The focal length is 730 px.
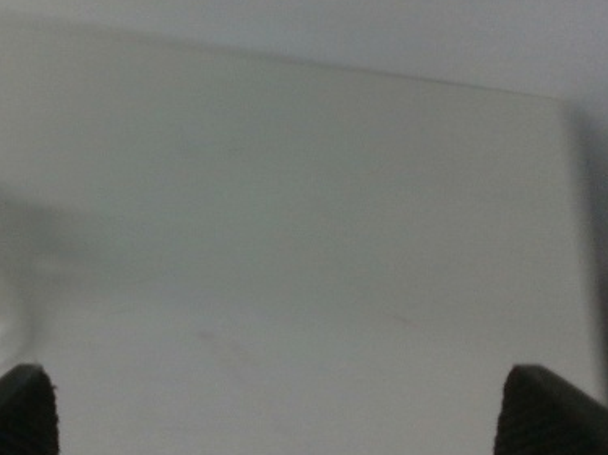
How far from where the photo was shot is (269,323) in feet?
1.44

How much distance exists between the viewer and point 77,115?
502 mm

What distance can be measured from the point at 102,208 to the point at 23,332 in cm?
9.8

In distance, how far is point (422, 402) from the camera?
42.6 cm

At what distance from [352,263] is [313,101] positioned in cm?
13.4

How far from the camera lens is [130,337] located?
0.42 m

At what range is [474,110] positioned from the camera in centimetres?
54.4

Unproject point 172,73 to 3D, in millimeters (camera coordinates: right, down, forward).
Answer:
(-96, -113, 529)

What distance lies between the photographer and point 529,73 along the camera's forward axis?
54.3 cm

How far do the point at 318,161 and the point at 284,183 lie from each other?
3.1cm

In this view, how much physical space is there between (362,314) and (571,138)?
0.708 feet

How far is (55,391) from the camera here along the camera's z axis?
40.1 centimetres

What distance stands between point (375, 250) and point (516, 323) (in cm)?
9.4

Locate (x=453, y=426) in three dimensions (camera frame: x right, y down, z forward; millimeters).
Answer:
(82, 111, 421)

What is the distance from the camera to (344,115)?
1.737ft

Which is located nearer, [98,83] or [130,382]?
[130,382]

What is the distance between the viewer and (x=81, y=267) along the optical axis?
442 mm

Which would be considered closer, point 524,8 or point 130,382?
point 130,382

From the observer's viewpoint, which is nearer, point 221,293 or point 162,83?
point 221,293

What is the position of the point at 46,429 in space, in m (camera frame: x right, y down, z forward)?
(-0.039, 0.031, 0.108)

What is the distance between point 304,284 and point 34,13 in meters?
0.28
